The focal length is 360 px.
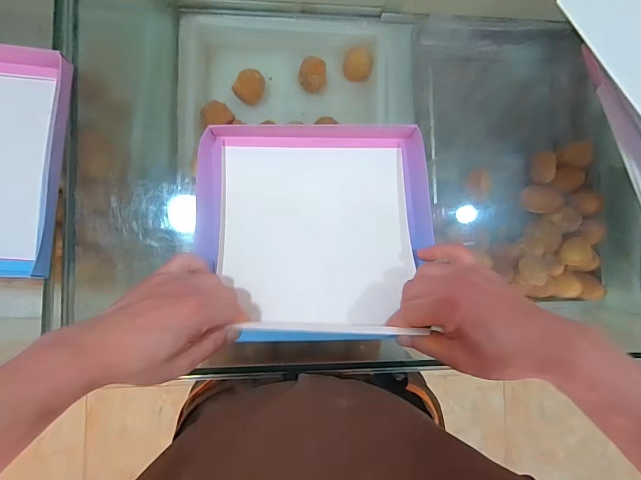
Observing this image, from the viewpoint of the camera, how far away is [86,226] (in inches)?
24.25

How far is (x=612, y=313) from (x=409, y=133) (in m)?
0.653

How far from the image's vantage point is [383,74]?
70.0 cm

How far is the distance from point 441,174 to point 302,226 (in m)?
0.458

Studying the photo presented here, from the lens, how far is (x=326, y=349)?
0.651m

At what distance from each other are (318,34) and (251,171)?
0.445 m

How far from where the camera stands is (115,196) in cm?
65.3

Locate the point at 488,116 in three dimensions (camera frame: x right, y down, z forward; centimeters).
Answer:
(35.4, -26.0, 76.8)

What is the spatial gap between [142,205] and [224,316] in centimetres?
46.1

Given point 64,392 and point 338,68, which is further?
point 338,68

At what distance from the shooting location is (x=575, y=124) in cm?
77.6

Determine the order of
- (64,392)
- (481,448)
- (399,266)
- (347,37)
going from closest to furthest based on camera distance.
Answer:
(64,392)
(399,266)
(347,37)
(481,448)

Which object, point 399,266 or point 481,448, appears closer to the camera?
point 399,266

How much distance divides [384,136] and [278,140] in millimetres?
121

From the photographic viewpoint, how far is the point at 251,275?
0.413 m

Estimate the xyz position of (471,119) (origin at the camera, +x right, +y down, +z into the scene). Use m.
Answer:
(0.320, -0.255, 0.771)

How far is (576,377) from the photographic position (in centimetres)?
26.2

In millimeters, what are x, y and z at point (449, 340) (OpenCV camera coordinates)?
(110, 85, 310)

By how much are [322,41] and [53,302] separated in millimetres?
631

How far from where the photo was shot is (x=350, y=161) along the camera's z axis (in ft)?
1.404

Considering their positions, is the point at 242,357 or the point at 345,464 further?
the point at 242,357

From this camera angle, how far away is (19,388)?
10.21 inches

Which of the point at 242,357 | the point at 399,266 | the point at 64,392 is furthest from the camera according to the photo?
the point at 242,357
